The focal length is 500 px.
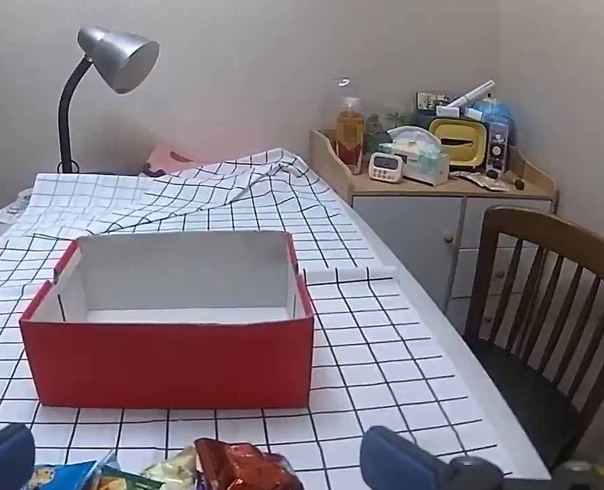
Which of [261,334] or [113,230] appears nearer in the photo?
[261,334]

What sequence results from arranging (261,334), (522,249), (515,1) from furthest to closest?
(515,1), (522,249), (261,334)

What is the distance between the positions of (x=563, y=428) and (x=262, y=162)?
0.905 metres

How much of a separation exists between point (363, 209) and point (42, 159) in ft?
2.797

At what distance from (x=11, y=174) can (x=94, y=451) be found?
109.0cm

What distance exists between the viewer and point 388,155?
1173 mm

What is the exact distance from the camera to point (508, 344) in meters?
1.162

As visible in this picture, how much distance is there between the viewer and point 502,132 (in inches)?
51.28

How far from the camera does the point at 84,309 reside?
621 mm

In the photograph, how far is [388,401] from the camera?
1.668ft

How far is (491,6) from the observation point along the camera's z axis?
1338 millimetres

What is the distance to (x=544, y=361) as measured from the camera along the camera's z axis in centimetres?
107.7

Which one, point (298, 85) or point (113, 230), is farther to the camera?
point (298, 85)

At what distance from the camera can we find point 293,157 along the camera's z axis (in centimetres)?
114.7

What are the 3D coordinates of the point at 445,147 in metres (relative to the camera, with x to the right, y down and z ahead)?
(0.389, -0.264, 1.298)

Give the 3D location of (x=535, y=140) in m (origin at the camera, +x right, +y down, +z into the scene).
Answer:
(0.672, -0.307, 1.308)

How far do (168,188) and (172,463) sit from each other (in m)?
0.830

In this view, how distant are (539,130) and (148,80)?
1.066m

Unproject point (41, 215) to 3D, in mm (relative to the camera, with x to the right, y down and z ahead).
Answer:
(-553, -76, 981)

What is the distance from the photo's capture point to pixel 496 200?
119.2cm

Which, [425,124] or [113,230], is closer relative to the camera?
[113,230]

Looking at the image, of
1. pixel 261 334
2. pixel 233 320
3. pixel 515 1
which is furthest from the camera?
pixel 515 1

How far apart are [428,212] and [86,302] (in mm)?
807
